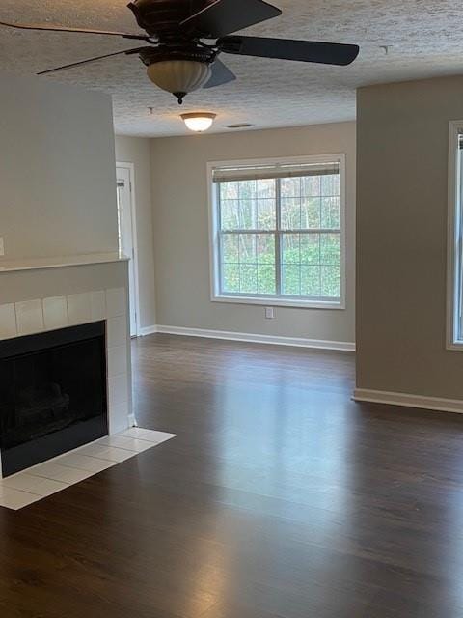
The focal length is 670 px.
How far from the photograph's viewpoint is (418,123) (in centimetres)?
485

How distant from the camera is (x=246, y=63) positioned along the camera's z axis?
13.1 feet

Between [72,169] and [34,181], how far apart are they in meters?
0.35

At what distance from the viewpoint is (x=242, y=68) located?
163 inches

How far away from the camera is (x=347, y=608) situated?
2504 millimetres

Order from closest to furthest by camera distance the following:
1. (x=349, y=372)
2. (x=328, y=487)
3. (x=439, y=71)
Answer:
(x=328, y=487) < (x=439, y=71) < (x=349, y=372)

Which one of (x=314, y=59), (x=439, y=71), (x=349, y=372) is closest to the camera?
(x=314, y=59)

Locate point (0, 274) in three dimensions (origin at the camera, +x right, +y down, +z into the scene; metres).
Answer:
(-1.27, -0.19, 3.70)

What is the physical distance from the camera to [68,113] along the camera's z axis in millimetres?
4445

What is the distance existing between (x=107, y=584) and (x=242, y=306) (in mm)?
5331

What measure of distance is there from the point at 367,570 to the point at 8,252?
107 inches

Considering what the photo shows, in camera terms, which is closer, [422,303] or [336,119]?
[422,303]

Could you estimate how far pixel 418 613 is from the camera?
2.46 meters

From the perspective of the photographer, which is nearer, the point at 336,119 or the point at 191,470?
the point at 191,470

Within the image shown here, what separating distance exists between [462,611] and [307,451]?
1.75 m

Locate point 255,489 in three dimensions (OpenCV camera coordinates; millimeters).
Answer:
(127, 969, 3615)

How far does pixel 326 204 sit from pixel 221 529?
4.67m

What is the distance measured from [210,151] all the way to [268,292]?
1782 mm

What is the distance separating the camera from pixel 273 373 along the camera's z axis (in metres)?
6.25

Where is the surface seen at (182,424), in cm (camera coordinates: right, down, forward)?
(-35, 82, 477)

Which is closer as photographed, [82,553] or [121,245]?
[82,553]

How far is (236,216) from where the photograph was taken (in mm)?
7848

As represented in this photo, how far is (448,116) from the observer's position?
474cm
